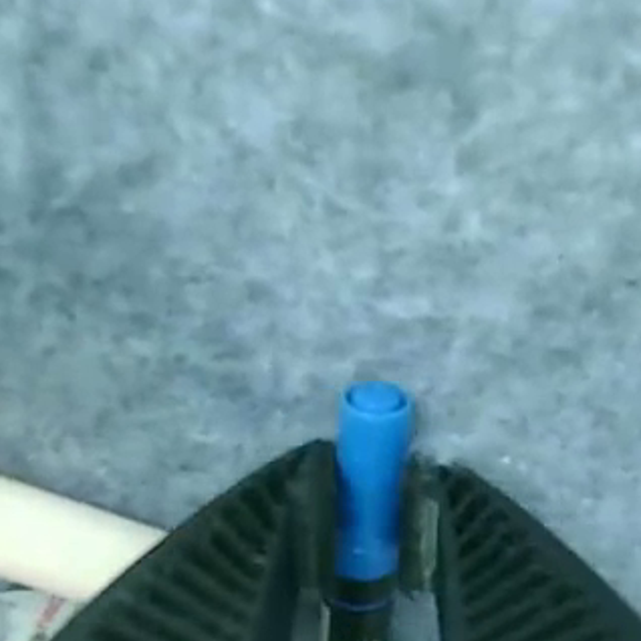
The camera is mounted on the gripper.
### Point to a blue cap. Answer None if you can't see it.
column 373, row 462

